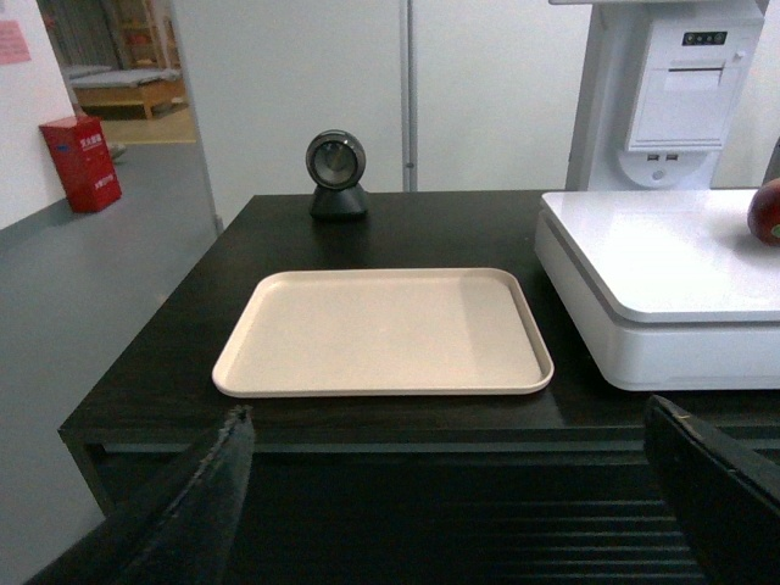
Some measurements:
Going 50cm along the direction the fingers point: short of the beige tray at (384, 330) still?
a) Yes b) No
b
Would lining up on the beige tray at (384, 330) mean heading right?
a) Yes b) No
b
